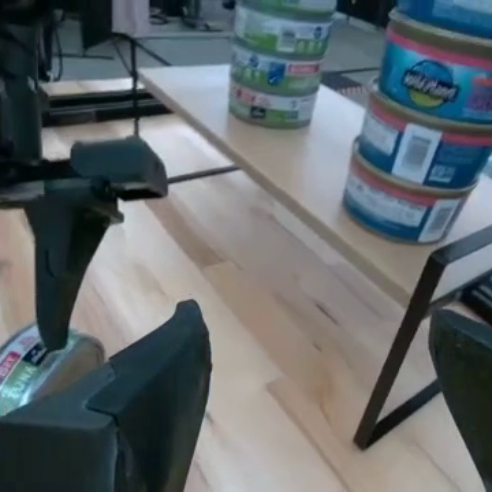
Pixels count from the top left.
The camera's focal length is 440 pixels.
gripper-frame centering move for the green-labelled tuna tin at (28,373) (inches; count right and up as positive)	(-6, -4)
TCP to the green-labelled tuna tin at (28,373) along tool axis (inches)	4
